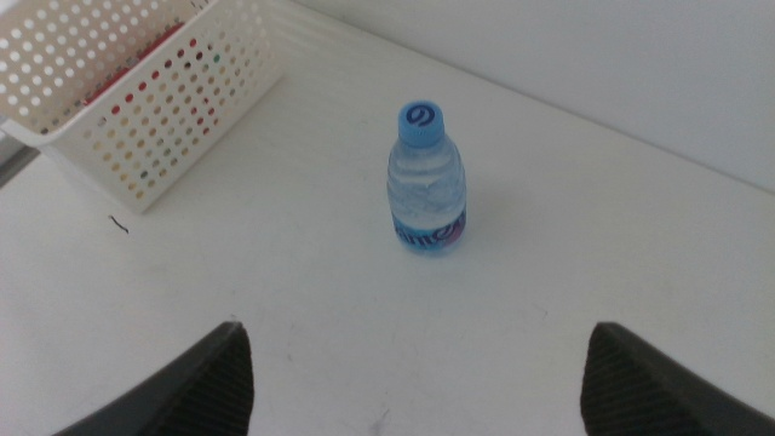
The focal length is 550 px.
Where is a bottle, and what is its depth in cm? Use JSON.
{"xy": [426, 173], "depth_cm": 40.2}
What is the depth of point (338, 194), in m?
0.548
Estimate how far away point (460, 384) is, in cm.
44.2
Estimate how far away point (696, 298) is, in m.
0.463
